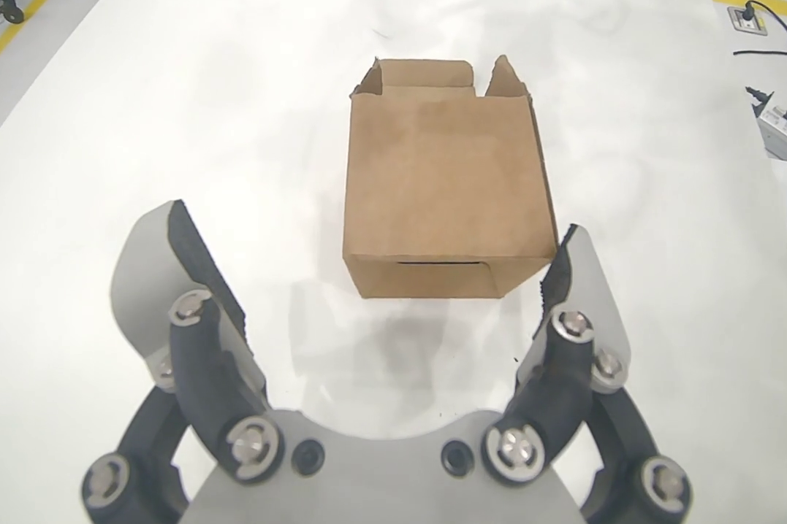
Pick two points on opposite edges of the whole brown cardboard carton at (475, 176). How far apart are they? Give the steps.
True size ≈ 7.9 cm
Opposite edges: (347, 176), (545, 176)
Size in pixels = 545 − 347 = 198 px
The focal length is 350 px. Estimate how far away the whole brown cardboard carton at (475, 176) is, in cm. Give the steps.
Distance = focal length × true size ÷ size in pixels = 350 × 7.9 ÷ 198 = 14.0 cm
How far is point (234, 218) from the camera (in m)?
0.224
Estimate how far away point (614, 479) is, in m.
0.068
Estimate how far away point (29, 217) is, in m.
0.229
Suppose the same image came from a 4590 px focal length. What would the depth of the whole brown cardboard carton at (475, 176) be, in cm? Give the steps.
Distance = focal length × true size ÷ size in pixels = 4590 × 7.9 ÷ 198 = 183.1 cm
